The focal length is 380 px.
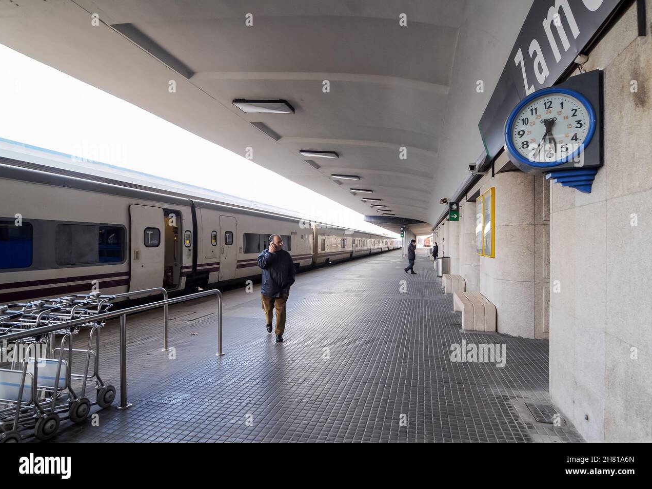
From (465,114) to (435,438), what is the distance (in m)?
5.12

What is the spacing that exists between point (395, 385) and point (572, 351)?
1901 mm

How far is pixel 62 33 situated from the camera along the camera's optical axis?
16.3ft

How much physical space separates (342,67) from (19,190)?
5446 millimetres

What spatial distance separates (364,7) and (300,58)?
67.0 inches

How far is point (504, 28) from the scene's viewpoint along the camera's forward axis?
155 inches

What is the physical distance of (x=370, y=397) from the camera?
4198mm

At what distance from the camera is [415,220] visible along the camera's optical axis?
4267cm

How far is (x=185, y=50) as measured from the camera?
5512 millimetres

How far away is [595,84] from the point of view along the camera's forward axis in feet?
9.78

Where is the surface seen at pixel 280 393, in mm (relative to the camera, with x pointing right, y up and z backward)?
(-518, -1685, -4337)

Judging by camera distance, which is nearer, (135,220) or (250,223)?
(135,220)

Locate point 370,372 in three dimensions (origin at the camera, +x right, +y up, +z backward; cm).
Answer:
(58, -168, -504)

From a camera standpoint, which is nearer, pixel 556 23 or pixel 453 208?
pixel 556 23

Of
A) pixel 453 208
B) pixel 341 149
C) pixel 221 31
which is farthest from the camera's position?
pixel 453 208

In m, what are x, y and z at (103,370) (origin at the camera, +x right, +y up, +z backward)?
(-2.91, -1.65, -5.02)

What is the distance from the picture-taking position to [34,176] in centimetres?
639

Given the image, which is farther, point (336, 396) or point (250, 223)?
point (250, 223)

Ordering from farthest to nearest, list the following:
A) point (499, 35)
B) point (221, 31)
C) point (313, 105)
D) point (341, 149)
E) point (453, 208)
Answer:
point (453, 208) > point (341, 149) > point (313, 105) > point (221, 31) > point (499, 35)

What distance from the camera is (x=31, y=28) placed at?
4.84 meters

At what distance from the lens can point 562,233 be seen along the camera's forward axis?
3767mm

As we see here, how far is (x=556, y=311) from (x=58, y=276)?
24.9 ft

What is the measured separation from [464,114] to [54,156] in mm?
12258
